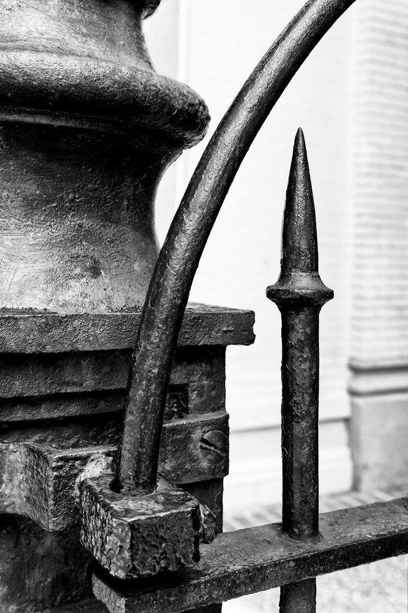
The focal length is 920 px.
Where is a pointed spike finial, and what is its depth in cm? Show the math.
Pixel: (300, 239)
Edge pixels: (298, 303), (300, 127)
Apparent size = sqrt((300 - 298)^2 + (303 - 127)^2) = 176 px
True size ≈ 10.5 cm
Depth = focal length * true size / apparent size = 920 * 10.5 / 176 = 54.9 cm
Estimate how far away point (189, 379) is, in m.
0.561
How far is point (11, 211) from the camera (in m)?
0.534
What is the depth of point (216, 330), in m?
0.553
